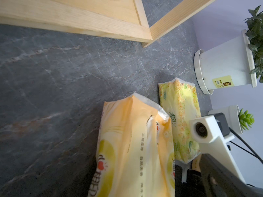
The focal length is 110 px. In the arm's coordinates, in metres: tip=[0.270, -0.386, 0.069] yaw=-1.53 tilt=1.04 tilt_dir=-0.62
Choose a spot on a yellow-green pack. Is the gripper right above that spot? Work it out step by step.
Yellow-green pack: pixel (181, 111)
Where the gripper would land: (113, 152)
Gap right in the picture ≈ 0.092 m
Gap up in the picture ≈ 0.050 m
Picture right, in the arm's axes = (cos(yaw), sin(yaw)) = (cos(-1.53), sin(-1.53)) = (0.041, -0.999)
Picture up, in the arm's axes = (-sin(yaw), cos(yaw)) = (0.999, 0.041)
Move = gap right · picture right + gap up · picture up = 0.092 · (0.041, -0.999) + 0.050 · (0.999, 0.041) = (0.054, -0.090) m
New position = tip + move = (0.270, -0.386) + (0.054, -0.090) = (0.324, -0.476) m
Length of the move = √(0.054² + (-0.090)²) = 0.105 m
Lined up (within 0.02 m)? 0.105 ≥ 0.02, so no
